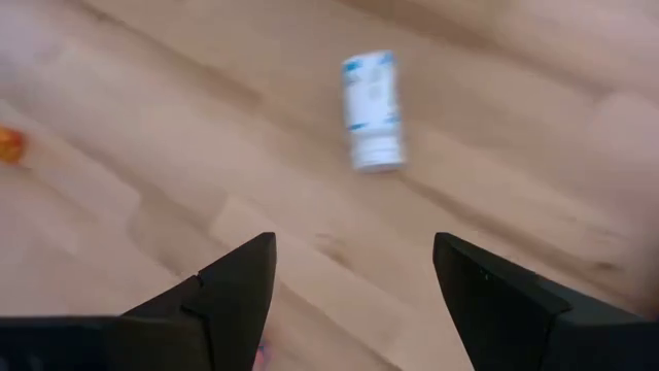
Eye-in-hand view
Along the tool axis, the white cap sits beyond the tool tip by 5.4 inches.
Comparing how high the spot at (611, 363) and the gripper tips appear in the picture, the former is lower.
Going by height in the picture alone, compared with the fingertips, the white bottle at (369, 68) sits higher.
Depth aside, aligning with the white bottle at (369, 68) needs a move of 0.8 inches right and 2.0 inches up.
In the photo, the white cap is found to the right of the gripper.
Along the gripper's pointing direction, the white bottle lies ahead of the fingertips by 6.4 inches.
